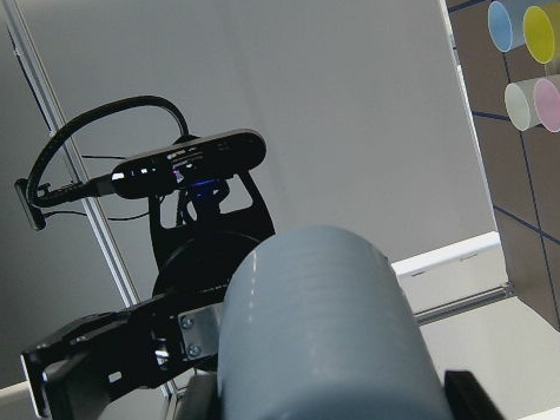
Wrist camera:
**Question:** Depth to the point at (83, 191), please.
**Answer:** About 0.37 meters.

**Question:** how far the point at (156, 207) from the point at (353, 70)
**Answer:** It's about 2.13 meters.

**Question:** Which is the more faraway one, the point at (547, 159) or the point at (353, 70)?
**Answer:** The point at (353, 70), I'd say.

